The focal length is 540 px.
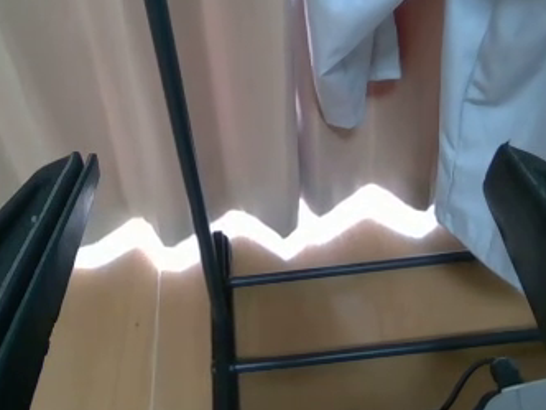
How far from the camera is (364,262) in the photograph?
0.993 m

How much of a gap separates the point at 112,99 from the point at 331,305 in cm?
50.3

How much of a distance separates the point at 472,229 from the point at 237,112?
1.348 feet

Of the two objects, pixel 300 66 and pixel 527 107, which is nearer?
pixel 527 107

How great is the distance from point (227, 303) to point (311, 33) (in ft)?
1.597

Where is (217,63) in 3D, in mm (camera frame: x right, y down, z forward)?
(-91, -222, 834)

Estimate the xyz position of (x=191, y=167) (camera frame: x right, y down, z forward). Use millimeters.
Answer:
(-105, -48, 668)

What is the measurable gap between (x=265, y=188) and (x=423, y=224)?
313 millimetres

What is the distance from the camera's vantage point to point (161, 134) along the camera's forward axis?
86.7cm

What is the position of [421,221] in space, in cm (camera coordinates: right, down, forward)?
(27.8, 3.0, 104.2)

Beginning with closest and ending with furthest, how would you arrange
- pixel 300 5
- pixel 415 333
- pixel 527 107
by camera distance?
pixel 527 107
pixel 300 5
pixel 415 333

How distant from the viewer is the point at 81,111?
2.799 feet

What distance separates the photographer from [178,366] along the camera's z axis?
0.887 meters

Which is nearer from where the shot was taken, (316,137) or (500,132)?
(500,132)

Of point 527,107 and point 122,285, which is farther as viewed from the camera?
point 122,285

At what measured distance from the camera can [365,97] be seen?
832 mm

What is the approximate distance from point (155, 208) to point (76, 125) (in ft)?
0.702

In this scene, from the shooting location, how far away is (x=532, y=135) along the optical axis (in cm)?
58.3

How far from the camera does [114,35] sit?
2.483ft

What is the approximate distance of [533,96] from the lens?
0.561m

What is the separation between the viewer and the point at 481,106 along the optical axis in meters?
0.619

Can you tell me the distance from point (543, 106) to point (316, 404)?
1.718 feet

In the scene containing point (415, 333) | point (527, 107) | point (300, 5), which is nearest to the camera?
point (527, 107)
